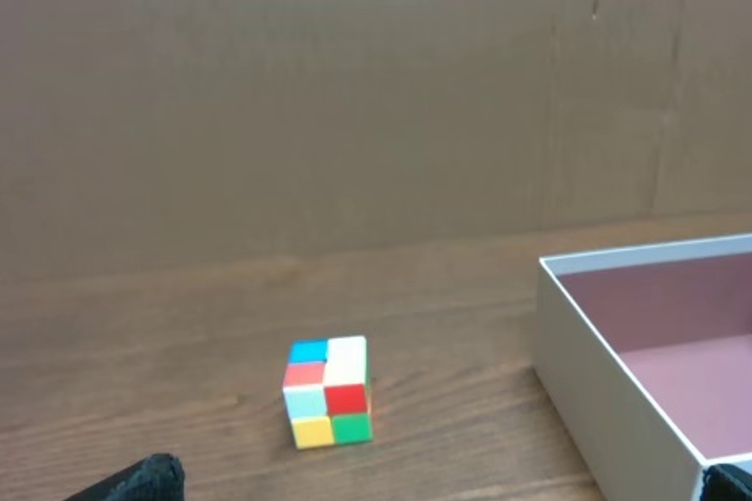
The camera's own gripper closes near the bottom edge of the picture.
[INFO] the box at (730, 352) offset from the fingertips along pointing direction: 0.280 m
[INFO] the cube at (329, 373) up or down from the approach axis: down
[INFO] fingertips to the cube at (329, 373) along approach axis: 0.199 m
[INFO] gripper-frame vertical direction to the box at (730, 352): down
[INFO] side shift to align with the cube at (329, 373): 0.070 m left
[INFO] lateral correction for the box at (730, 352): right
